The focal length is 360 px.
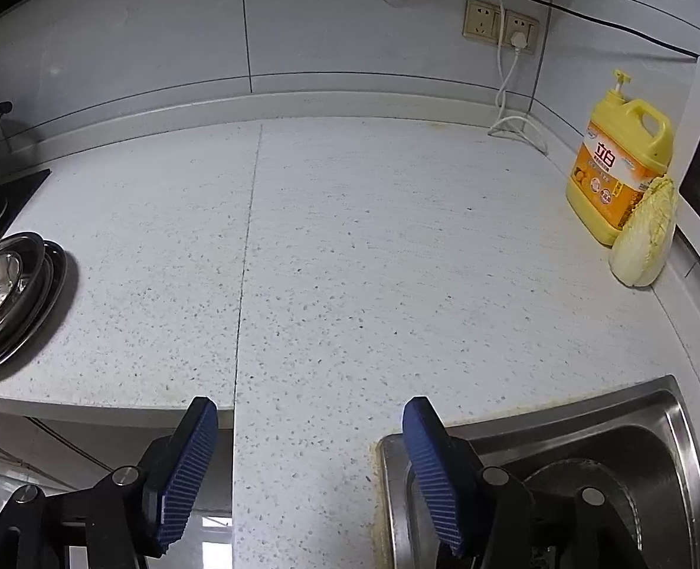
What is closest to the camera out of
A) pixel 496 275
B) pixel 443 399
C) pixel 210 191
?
pixel 443 399

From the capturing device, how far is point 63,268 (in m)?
0.306

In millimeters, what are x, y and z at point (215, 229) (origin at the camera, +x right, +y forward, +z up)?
(-151, 388, 64)

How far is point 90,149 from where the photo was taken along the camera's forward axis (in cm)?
56.6

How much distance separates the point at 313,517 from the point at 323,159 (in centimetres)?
45.8

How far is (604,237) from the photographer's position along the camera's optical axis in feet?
1.400

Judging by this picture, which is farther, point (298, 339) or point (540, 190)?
point (540, 190)

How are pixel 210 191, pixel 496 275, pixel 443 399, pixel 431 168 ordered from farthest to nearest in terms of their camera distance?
1. pixel 431 168
2. pixel 210 191
3. pixel 496 275
4. pixel 443 399

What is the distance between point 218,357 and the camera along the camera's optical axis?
10.91 inches

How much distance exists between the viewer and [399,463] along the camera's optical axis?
0.226 m

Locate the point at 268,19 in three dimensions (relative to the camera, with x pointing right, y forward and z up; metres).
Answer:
(-0.123, 0.492, 0.462)

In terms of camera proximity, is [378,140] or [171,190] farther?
[378,140]

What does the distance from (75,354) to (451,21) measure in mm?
762

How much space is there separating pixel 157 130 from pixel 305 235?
1.481ft

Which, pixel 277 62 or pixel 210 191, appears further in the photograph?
pixel 277 62

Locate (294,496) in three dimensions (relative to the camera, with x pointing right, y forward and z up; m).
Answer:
(-0.034, 0.209, -0.140)

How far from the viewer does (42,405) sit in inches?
8.90

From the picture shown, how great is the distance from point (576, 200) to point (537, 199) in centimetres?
7.0

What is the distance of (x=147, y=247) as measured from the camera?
364mm

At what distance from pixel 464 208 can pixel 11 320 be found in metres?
0.531

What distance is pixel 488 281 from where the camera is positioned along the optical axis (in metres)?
0.364

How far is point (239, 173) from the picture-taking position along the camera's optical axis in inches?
18.68

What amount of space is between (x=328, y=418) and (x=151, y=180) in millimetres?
435
